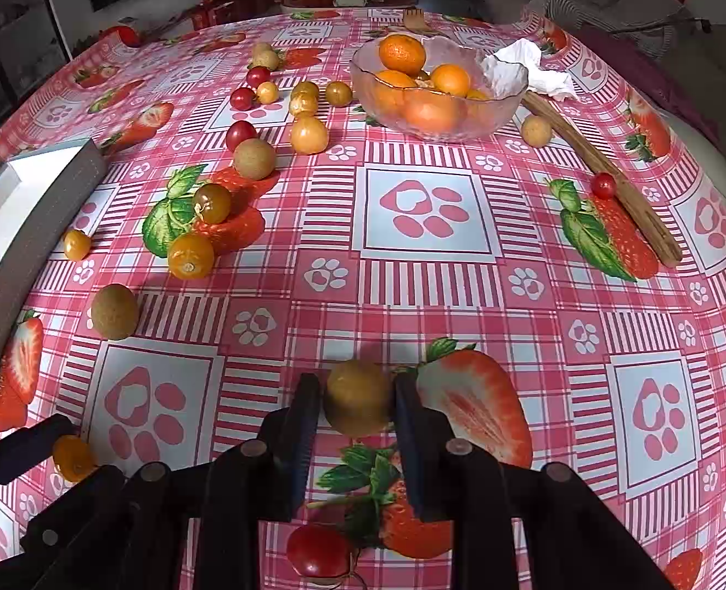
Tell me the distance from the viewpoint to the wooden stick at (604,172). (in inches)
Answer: 7.1 in
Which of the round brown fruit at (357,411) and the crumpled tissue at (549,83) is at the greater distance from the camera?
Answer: the crumpled tissue
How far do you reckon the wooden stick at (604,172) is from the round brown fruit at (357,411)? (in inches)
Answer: 8.9 in
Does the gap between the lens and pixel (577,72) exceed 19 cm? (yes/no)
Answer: yes
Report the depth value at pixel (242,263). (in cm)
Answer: 15.9 cm
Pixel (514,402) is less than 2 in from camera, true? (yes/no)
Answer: no
